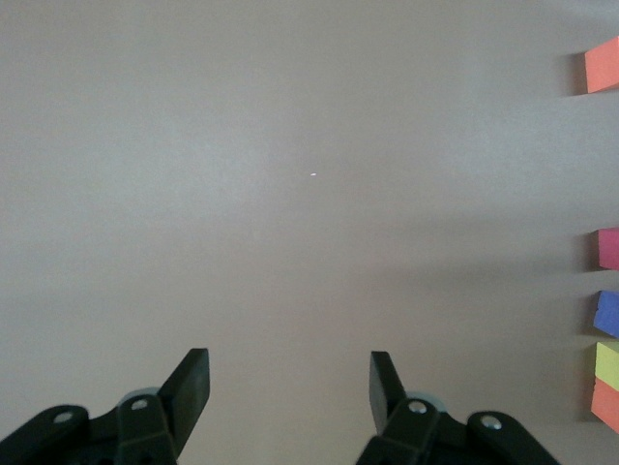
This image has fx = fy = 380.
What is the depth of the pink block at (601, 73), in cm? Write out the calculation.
Actual span ~ 6.0 cm
Edge pixels: (601, 45), (601, 90)
Span in pixels = 90 - 45 = 45 px
Distance from the camera = focal length * actual span / span in pixels = 380 * 6.0 / 45 = 50.7 cm
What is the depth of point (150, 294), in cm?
62.2
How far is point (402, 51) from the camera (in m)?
0.565
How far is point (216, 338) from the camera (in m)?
0.627
